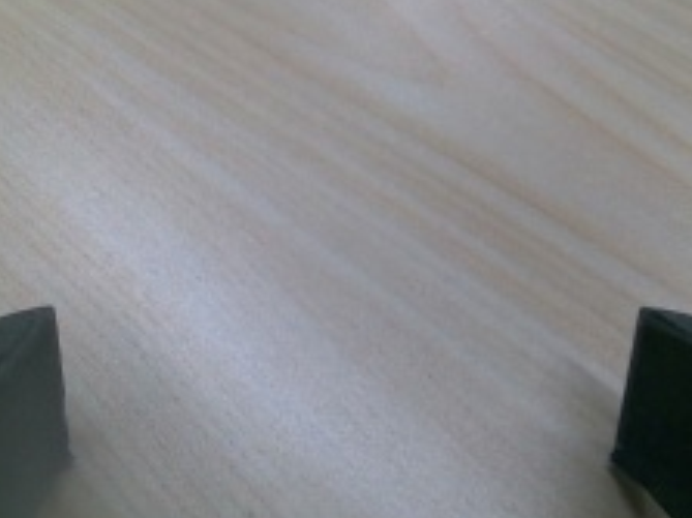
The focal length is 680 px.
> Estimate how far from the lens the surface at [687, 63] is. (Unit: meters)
About 0.151 m.
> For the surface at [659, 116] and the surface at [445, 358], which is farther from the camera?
The surface at [659, 116].
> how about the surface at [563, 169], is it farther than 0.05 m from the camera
Yes.
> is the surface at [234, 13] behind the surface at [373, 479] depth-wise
Yes.
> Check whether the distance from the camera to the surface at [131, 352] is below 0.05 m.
No.
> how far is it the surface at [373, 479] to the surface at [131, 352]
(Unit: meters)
About 0.043 m.
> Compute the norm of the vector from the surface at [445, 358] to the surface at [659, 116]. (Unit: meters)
About 0.071 m.
